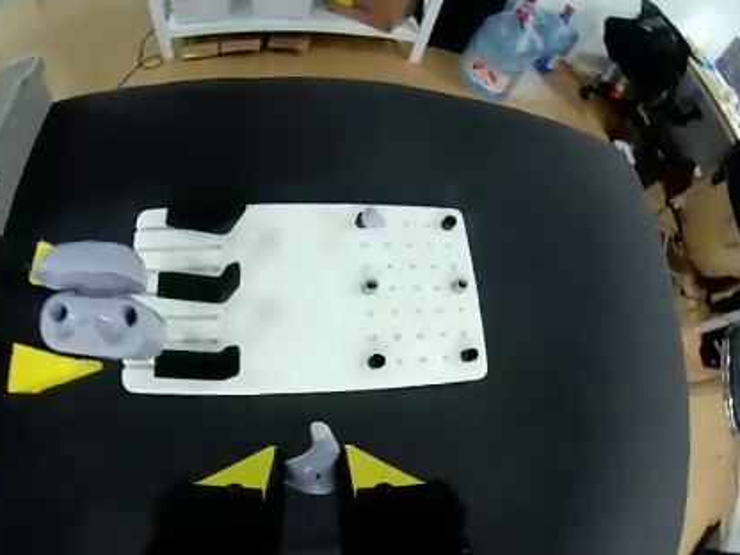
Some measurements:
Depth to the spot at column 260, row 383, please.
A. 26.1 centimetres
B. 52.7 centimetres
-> A.
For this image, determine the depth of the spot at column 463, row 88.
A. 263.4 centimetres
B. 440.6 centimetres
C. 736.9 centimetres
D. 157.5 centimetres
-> D.
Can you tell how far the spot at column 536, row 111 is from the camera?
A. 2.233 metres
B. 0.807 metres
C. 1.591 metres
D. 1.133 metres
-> C.
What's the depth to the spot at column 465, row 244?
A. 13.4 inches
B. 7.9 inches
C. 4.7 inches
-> A.
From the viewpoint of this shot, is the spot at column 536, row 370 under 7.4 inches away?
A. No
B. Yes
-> A.
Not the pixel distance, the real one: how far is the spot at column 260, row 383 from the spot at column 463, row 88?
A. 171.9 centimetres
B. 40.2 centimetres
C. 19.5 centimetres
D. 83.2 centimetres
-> A.
